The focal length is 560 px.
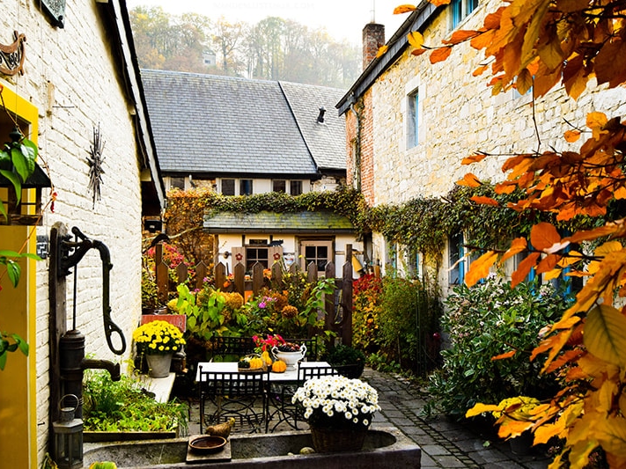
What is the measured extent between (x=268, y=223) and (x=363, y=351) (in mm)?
6951

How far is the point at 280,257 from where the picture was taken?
31.9 feet

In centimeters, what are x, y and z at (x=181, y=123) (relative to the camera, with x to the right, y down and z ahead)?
(-451, -382, 1917)

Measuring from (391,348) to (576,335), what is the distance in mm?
8310

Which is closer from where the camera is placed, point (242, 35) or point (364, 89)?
point (364, 89)

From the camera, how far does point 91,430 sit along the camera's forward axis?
3.78 meters

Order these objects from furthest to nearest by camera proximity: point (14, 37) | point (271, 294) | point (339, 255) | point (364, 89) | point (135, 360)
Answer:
point (339, 255) → point (364, 89) → point (271, 294) → point (135, 360) → point (14, 37)

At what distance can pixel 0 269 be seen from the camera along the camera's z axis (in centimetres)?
272

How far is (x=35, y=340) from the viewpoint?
2.93 meters

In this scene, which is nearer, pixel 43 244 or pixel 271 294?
pixel 43 244

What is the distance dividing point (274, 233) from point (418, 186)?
7.17m

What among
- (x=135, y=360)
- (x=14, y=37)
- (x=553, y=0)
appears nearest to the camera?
(x=553, y=0)

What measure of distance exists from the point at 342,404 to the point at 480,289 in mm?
3005

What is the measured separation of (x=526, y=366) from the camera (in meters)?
4.98

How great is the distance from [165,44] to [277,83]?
625 inches

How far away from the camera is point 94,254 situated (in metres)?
4.48

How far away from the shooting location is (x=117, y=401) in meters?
4.17

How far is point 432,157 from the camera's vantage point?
8847 mm

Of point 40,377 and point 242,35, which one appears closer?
point 40,377

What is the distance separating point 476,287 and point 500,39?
5.73 meters

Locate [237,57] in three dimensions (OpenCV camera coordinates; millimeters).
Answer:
(-5075, -11859, 37325)

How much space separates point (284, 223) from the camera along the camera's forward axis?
52.5 feet

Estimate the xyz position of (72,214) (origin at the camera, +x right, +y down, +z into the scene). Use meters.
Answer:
(-1.62, -0.14, 3.75)
